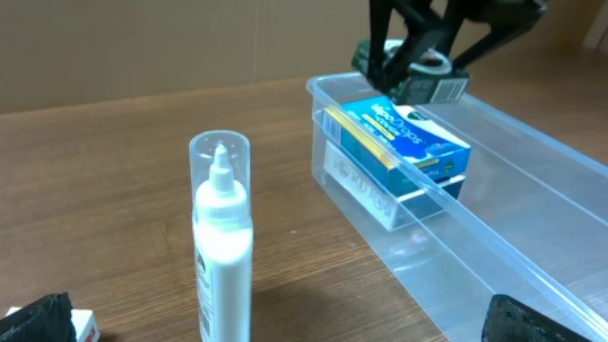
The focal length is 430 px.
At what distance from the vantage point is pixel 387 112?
39.5cm

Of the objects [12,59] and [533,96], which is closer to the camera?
[12,59]

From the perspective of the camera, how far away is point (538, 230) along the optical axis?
1.163 ft

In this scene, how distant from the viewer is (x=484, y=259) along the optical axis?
0.241 metres

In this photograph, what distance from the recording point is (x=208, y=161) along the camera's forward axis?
0.657 feet

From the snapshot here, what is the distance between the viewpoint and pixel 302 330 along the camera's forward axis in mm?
282

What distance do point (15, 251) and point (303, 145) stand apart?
297 mm

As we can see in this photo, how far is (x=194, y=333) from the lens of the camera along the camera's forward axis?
0.896ft

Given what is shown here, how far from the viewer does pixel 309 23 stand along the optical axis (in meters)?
0.632

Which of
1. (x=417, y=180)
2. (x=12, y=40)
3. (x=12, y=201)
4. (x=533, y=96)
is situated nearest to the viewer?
(x=417, y=180)

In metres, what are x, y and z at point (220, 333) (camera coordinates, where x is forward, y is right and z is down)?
(0.237, -0.047, 0.091)

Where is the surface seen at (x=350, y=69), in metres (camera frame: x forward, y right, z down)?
(0.708, 0.076, -0.168)

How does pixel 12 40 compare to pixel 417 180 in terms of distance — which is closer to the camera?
pixel 417 180

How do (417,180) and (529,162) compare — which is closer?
(417,180)

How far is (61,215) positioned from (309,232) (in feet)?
0.708

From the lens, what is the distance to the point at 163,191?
1.308 ft

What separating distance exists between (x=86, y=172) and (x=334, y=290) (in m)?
0.273

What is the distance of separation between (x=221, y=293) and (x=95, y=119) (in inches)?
15.10

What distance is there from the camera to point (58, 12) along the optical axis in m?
0.478

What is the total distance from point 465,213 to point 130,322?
0.219 meters

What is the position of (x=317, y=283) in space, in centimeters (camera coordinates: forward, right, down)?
(31.7, 1.0, 8.3)

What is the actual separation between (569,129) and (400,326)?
428mm

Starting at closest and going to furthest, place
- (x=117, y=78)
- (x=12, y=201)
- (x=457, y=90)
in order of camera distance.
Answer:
(x=457, y=90)
(x=12, y=201)
(x=117, y=78)
